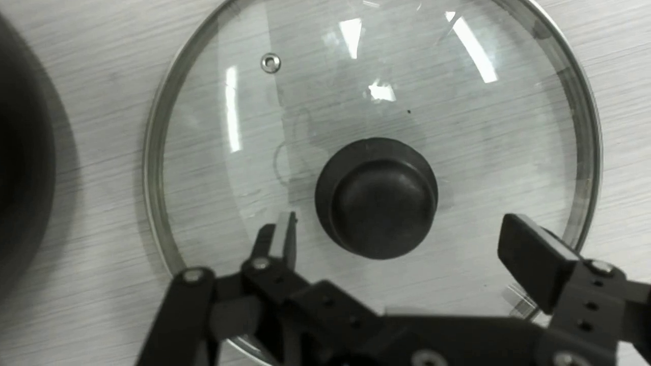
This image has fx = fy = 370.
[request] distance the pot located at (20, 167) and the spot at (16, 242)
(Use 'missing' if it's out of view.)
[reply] About 40 millimetres
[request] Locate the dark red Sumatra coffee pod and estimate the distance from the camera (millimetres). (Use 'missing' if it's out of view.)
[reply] missing
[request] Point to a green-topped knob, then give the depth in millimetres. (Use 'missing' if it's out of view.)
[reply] missing
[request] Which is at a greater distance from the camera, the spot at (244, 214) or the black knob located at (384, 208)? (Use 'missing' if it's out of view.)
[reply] The spot at (244, 214)
